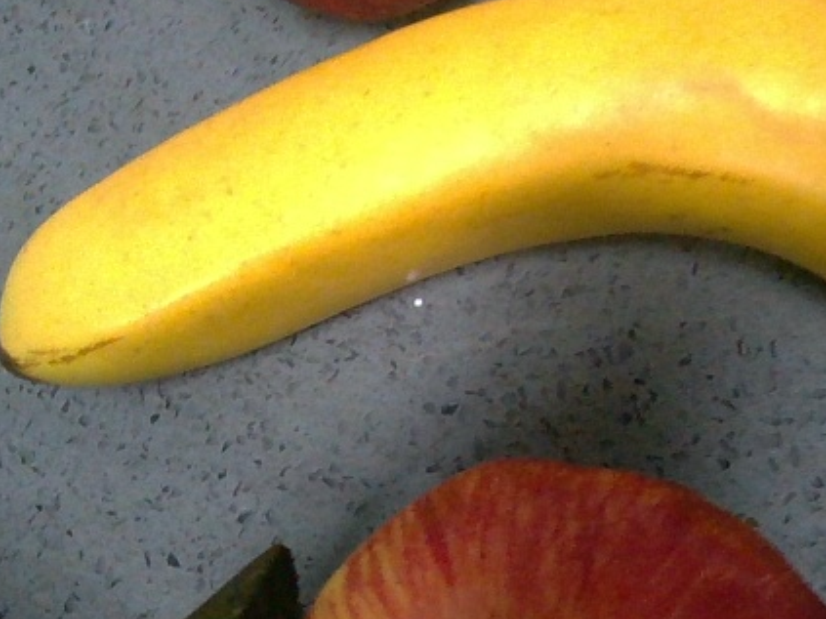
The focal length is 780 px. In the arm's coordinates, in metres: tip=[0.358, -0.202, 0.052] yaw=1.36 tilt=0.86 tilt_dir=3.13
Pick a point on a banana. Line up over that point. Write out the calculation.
Banana: pixel (580, 145)
Spot straight below the gripper: (586, 554)
Gap right in the image ≈ 0.000 m
Gap up in the image ≈ 0.059 m
Image right, in the arm's axes = (cos(yaw), sin(yaw)) = (cos(1.36), sin(1.36)) = (0.209, 0.978)
Image up, in the arm's axes = (-sin(yaw), cos(yaw)) = (-0.978, 0.209)
Move = gap right × image right + gap up × image up = 0.000 × (0.209, 0.978) + 0.059 × (-0.978, 0.209) = (-0.058, 0.012) m
Goal = tip + move = (0.358, -0.202) + (-0.058, 0.012) = (0.300, -0.190) m
Distance to move = √((-0.058)² + 0.012²) = 0.059 m
Lined up before moving (within 0.02 m)? 0.059 ≥ 0.02, so no
